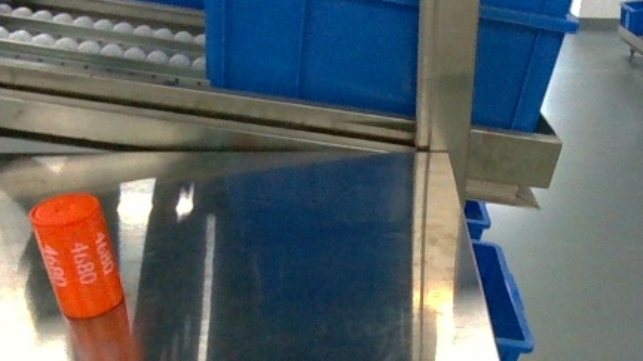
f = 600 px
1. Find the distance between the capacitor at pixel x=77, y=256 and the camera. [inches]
16.6 in.
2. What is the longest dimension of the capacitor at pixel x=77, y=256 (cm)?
9.4 cm end to end.
